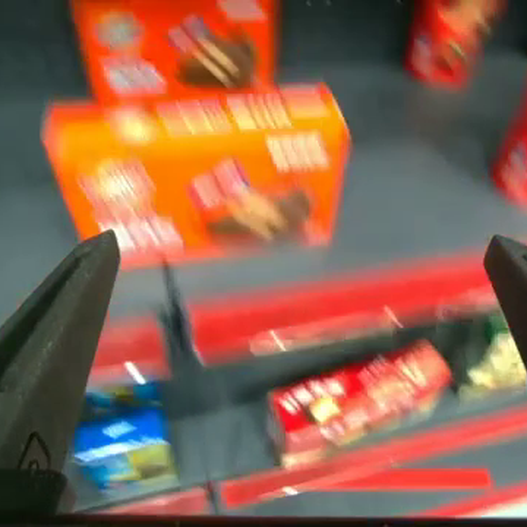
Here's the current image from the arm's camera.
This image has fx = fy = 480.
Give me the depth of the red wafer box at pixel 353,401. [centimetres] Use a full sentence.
In this image, the depth of the red wafer box at pixel 353,401 is roughly 62.3 cm.
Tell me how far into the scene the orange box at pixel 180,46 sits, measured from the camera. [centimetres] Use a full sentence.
Relative to the camera, the orange box at pixel 180,46 sits at a depth of 46.3 cm.
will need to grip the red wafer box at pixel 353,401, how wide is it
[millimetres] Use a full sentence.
The red wafer box at pixel 353,401 is approximately 97 mm in width.
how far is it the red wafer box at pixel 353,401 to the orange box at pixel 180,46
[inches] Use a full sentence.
In the real scene, the red wafer box at pixel 353,401 and the orange box at pixel 180,46 are separated by 18.5 in, point to point.
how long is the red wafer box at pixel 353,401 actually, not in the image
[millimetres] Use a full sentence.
The physical length of the red wafer box at pixel 353,401 comes to roughly 259 mm.
